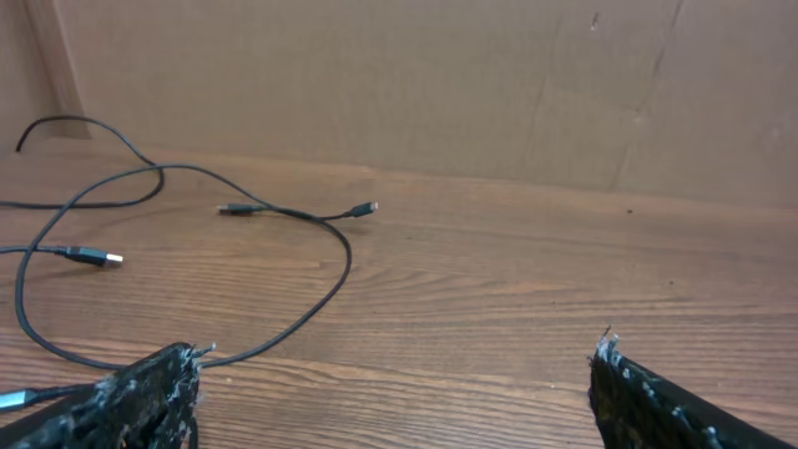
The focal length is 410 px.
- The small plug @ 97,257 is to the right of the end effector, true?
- no
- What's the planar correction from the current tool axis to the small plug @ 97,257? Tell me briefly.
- Move 26.8 centimeters left and 10.9 centimeters down.
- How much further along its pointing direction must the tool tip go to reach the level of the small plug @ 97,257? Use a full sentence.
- The along-axis distance from the fingertips to the small plug @ 97,257 works out to 23.5 centimeters.
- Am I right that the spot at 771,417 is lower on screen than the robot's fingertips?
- Yes.
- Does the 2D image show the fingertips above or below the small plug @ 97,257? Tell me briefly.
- The fingertips appear below the small plug @ 97,257 in the 2D image.
